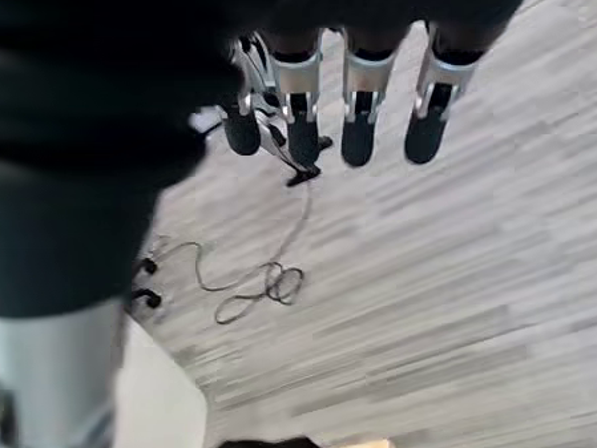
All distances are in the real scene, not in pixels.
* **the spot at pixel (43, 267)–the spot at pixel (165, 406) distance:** 103.9cm
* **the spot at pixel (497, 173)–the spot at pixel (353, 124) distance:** 107.3cm
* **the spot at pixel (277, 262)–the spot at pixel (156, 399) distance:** 55.4cm
